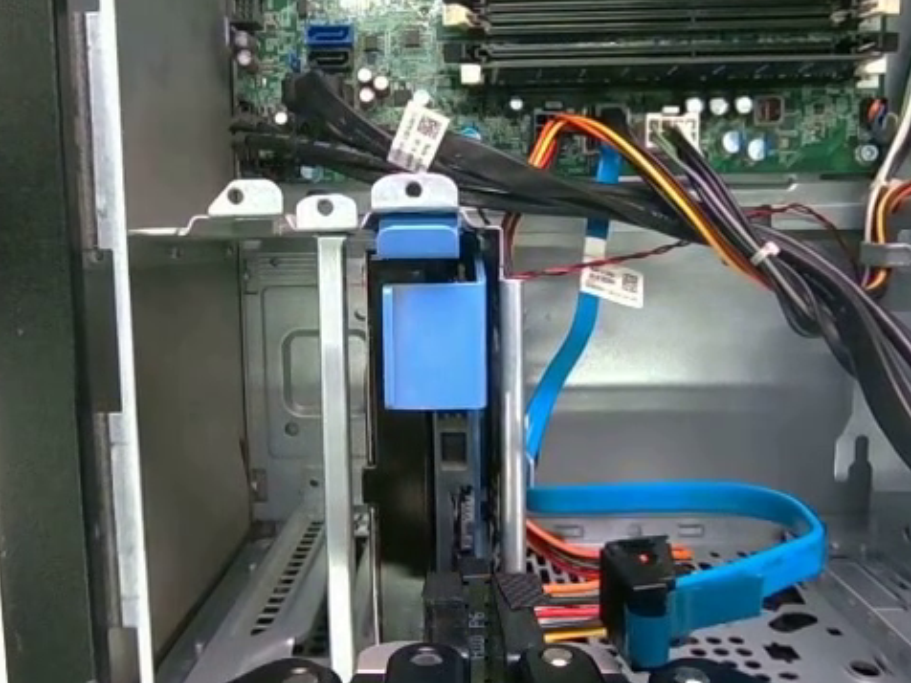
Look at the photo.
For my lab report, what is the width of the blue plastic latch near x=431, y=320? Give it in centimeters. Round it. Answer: Somewhere near 2 cm.
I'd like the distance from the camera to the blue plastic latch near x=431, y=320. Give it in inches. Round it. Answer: Roughly 6 in from the viewpoint.
